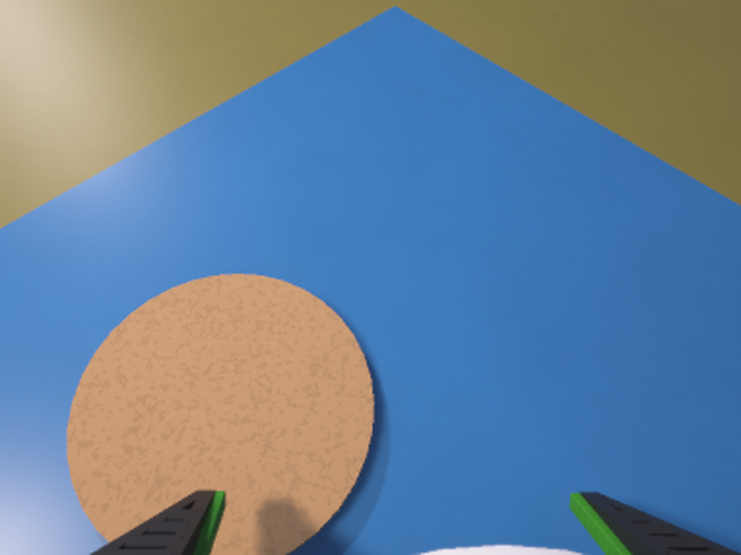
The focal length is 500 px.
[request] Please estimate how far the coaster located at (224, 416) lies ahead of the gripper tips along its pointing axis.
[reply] 1.2 inches.
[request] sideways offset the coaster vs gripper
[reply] Left by 1.9 inches.
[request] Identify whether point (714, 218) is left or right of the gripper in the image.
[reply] Right.
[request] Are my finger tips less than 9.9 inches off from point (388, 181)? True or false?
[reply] True.
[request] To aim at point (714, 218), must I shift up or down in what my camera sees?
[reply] Up.
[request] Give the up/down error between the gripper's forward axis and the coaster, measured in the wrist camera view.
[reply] Up by 0.3 inches.
